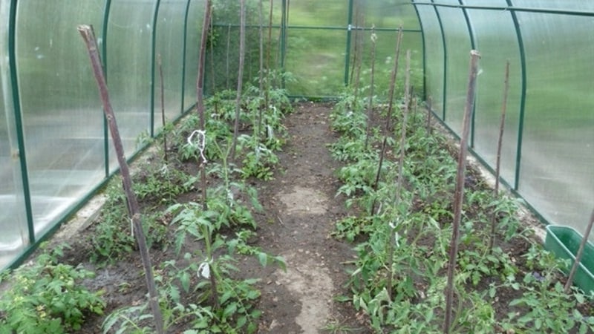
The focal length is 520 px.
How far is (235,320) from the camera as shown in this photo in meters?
2.83

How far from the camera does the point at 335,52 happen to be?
841 cm

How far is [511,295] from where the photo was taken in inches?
127

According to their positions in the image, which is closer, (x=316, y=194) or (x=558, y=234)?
(x=558, y=234)

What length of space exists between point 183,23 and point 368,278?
18.2 feet

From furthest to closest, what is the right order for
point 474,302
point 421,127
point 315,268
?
point 421,127, point 315,268, point 474,302

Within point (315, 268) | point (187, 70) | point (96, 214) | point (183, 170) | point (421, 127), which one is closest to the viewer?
point (315, 268)

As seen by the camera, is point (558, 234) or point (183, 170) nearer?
point (558, 234)

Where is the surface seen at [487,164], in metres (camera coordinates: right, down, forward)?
(2.00, -0.03, 5.46)

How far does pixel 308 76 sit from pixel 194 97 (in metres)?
1.87

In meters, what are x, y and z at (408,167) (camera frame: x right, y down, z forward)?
(0.94, 0.00, 4.39)

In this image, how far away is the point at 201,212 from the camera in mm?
2670

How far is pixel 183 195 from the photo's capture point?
4.50m

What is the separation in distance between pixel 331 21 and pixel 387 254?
611 cm

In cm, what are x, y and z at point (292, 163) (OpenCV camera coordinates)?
(-5, -4, 546)

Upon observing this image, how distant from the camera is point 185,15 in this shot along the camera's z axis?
7484mm

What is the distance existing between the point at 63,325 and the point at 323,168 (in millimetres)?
3142

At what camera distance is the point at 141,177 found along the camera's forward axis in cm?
477

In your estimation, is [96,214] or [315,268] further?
[96,214]

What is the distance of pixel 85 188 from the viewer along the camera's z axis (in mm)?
4457

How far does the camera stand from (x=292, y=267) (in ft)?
11.5

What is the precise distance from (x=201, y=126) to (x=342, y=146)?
2914mm

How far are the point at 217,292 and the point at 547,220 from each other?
111 inches
